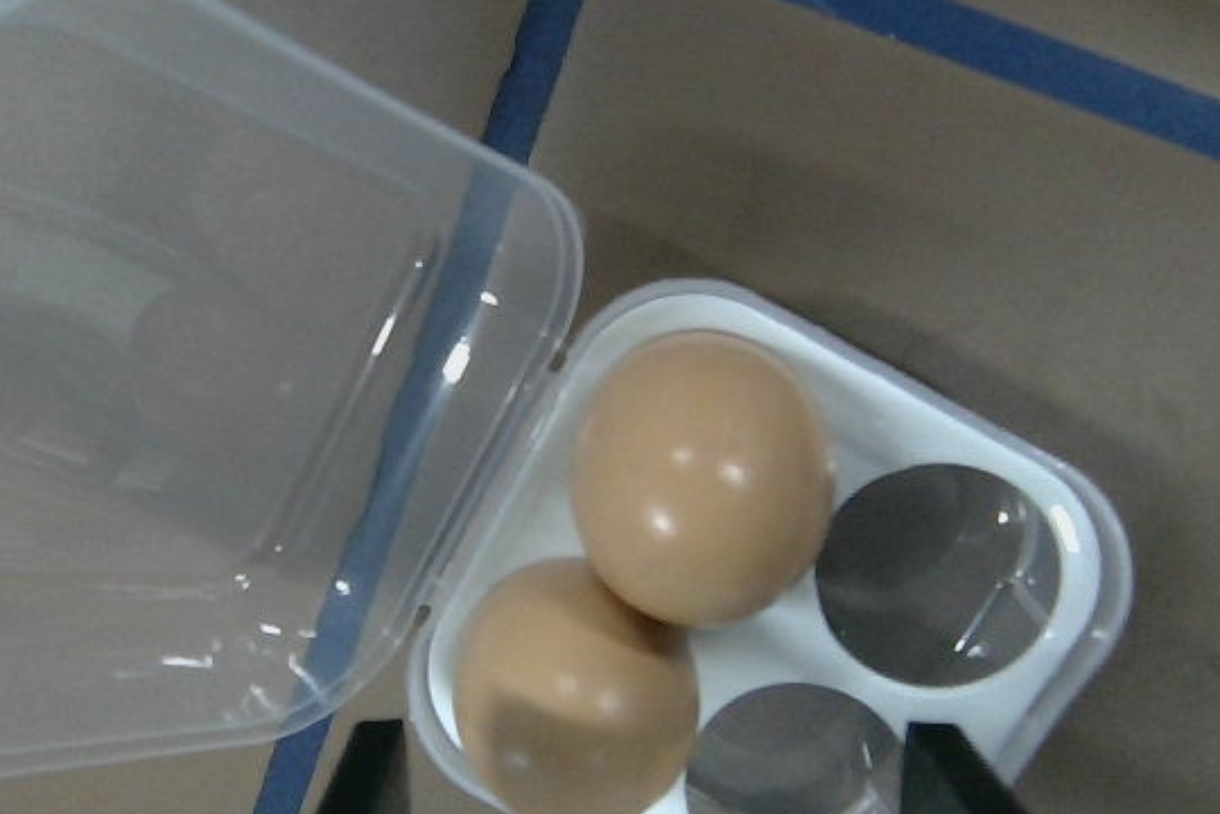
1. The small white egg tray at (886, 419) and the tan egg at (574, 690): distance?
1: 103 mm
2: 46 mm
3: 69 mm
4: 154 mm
3
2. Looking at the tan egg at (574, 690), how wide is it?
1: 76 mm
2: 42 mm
2
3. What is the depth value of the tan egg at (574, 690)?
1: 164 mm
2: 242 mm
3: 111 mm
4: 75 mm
1
